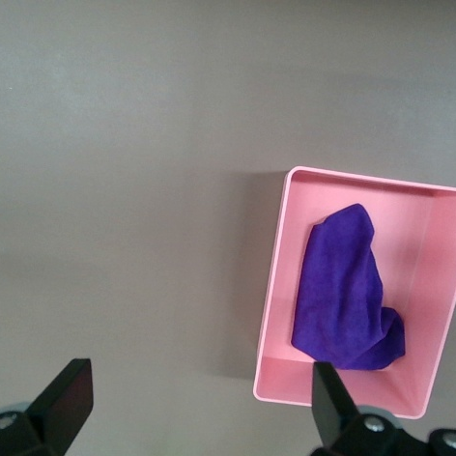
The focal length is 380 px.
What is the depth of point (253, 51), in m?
0.511
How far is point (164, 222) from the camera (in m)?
0.561
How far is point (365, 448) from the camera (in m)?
0.094
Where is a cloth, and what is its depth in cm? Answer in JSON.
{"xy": [343, 327], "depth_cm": 56.5}
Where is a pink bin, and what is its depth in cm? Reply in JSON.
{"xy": [425, 224], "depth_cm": 55.2}
